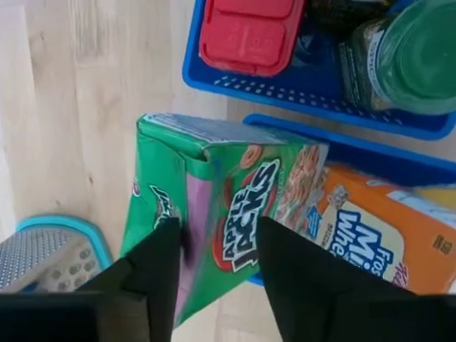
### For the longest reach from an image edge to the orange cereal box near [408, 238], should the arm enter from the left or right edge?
Left

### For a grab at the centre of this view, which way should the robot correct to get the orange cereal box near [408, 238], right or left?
Right

